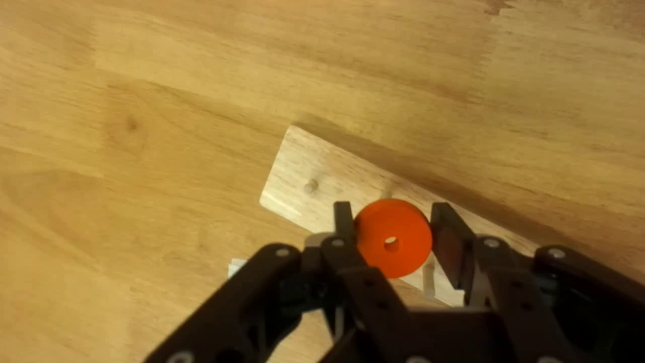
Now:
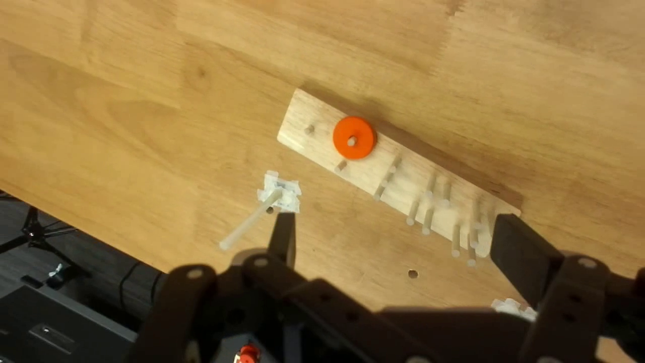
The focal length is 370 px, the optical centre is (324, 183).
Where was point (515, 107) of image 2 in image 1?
[606, 141]
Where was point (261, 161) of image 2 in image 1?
[222, 245]
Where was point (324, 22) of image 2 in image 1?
[306, 40]
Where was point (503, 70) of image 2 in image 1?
[582, 87]
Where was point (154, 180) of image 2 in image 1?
[69, 282]
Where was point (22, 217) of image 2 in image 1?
out of view
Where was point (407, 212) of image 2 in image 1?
hidden
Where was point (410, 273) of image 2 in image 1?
out of view
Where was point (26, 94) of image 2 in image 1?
out of view
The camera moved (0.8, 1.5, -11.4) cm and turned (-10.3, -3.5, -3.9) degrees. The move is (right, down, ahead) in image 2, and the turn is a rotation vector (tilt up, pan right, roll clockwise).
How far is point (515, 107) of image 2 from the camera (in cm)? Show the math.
In image 1: (606, 141)
Lens distortion: small
Corrected for the turn = (606, 141) rotated by (10.3, 3.5, 3.9) degrees = (659, 90)
Parallax in x = 659 − 515 = 144 px
Pixels from centre = 659 − 324 = 335 px
Depth = (focal length × move right − pixels from centre × move ahead) ÷ parallax = (370 × 0.8 − 335 × (-11.4)) ÷ 144 = (296 − (-3819)) ÷ 144 = 4115 ÷ 144 = 28.6 cm
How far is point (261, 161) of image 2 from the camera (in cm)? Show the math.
In image 1: (222, 245)
Lens distortion: small
Corrected for the turn = (222, 245) rotated by (10.3, 3.5, 3.9) degrees = (245, 171)
Parallax in x = 245 − 261 = -16 px
Pixels from centre = 245 − 324 = -79 px
Depth = (focal length × move right − pixels from centre × move ahead) ÷ parallax = (370 × 0.8 − (-79) × (-11.4)) ÷ (-16) = (296 − 900.6) ÷ (-16) = -604.6 ÷ (-16) = 37.8 cm
